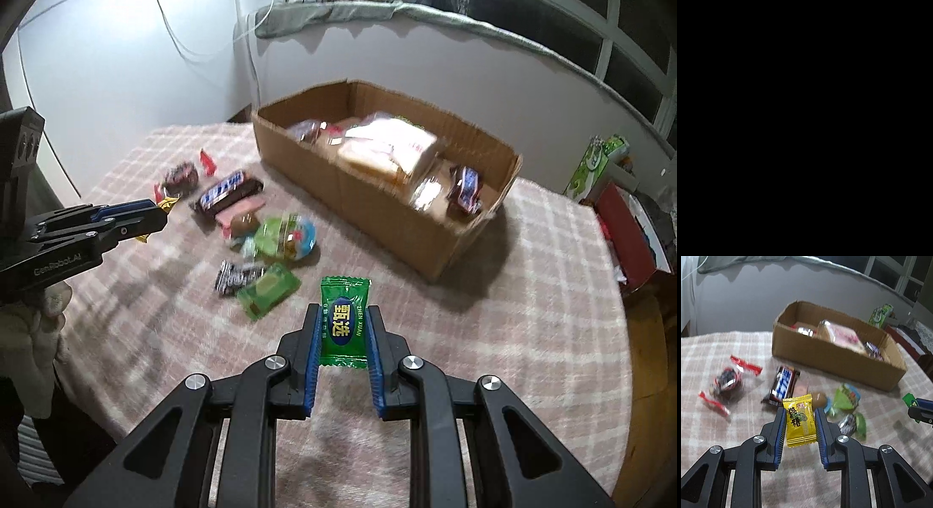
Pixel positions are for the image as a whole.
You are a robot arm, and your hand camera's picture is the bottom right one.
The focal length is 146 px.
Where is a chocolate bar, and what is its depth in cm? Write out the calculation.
Position in the image: (783, 383)
Opposite edges: (773, 383), (793, 393)
Apparent span = √((793 - 773)² + (393 - 383)²) = 22 px
Physical span ≈ 3.0 cm
Distance = focal length · physical span / apparent span = 146 · 3.0 / 22 = 19.9 cm
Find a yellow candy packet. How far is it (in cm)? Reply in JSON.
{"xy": [800, 421], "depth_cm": 11.7}
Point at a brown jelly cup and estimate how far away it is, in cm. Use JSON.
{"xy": [819, 399], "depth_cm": 19.8}
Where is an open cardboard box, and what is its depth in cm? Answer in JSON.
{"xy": [827, 360], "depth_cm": 23.9}
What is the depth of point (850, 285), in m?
0.680
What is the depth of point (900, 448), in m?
0.171
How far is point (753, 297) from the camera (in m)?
0.595
